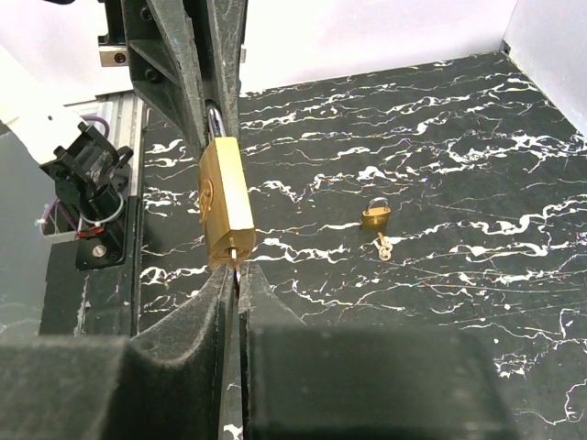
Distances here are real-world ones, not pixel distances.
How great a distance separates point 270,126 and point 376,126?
18.2cm

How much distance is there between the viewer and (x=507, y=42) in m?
0.837

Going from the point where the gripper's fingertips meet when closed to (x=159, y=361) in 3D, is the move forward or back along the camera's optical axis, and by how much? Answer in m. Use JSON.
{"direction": "back", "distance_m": 0.106}

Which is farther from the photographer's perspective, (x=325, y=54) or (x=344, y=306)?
(x=325, y=54)

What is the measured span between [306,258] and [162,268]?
196 mm

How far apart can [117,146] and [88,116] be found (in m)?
0.101

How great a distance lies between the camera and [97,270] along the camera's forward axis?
0.530 m

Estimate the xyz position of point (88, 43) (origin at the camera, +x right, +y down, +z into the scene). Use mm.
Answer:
(-367, -317, 680)

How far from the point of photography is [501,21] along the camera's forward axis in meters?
0.825

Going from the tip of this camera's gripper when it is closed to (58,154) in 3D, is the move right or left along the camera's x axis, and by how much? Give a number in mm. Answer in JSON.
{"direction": "left", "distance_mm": 260}

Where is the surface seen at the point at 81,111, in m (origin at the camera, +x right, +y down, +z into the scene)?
(-0.420, -0.215, 0.750)

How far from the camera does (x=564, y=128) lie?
677mm

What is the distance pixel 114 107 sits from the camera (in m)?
0.751

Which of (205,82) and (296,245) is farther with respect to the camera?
(296,245)

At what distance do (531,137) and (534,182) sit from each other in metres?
0.102

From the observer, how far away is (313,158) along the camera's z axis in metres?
0.649

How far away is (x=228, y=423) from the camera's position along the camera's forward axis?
0.412 metres

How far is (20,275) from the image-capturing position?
1.727ft

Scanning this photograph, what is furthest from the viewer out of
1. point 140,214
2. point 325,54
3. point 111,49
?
point 325,54

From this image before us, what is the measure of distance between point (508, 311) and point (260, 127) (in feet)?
1.516

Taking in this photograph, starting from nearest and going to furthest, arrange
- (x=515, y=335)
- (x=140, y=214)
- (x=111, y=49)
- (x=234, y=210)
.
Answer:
1. (x=234, y=210)
2. (x=111, y=49)
3. (x=515, y=335)
4. (x=140, y=214)

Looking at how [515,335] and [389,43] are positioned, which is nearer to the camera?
[515,335]

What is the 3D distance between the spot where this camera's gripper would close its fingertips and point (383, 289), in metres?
0.389

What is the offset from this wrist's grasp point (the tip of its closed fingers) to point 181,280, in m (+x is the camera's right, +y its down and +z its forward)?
(-0.129, 0.061, 0.371)

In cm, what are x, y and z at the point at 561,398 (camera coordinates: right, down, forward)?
(27.5, 18.4, 43.0)

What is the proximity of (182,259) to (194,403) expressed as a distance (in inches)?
19.29

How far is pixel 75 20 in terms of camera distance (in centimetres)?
64.5
